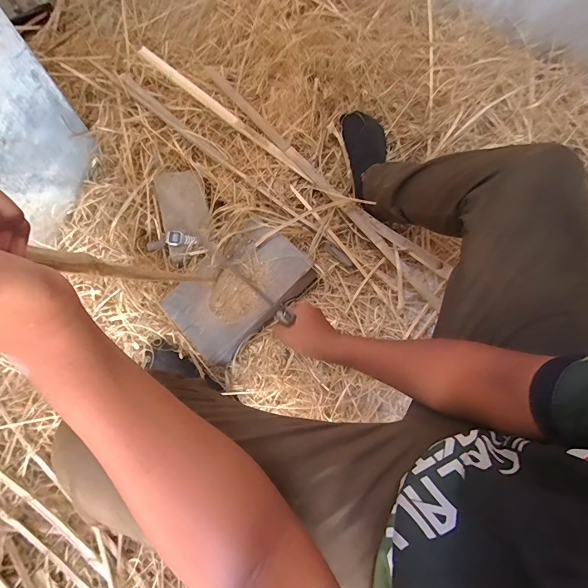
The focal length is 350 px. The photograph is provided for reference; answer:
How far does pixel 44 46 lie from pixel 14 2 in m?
0.16

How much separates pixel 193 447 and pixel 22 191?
0.69m

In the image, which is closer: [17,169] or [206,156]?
[17,169]

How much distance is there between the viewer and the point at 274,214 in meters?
0.77

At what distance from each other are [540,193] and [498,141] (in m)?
0.51

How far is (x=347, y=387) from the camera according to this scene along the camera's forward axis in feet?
2.26

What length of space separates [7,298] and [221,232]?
59.5cm

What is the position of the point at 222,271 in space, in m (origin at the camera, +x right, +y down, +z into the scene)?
(-0.143, -0.046, 0.703)

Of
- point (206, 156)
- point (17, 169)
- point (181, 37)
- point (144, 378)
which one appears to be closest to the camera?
point (144, 378)

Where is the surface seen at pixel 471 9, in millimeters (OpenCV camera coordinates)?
(431, -690, 855)

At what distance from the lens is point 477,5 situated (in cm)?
84.4

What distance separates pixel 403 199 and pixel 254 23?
0.58 m

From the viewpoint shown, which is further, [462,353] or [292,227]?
[292,227]

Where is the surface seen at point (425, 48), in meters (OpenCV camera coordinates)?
(0.312, -0.583, 0.836)

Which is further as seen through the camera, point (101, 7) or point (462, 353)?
point (101, 7)

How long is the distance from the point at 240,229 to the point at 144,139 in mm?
336

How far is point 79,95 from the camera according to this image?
1015 millimetres

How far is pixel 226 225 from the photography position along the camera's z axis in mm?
748

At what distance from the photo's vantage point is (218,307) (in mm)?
686

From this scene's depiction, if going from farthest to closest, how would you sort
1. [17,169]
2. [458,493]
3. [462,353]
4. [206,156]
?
[206,156]
[17,169]
[462,353]
[458,493]

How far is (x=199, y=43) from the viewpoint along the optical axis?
91.1cm

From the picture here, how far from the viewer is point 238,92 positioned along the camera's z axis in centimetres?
83.3

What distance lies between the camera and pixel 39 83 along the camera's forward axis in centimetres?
62.3
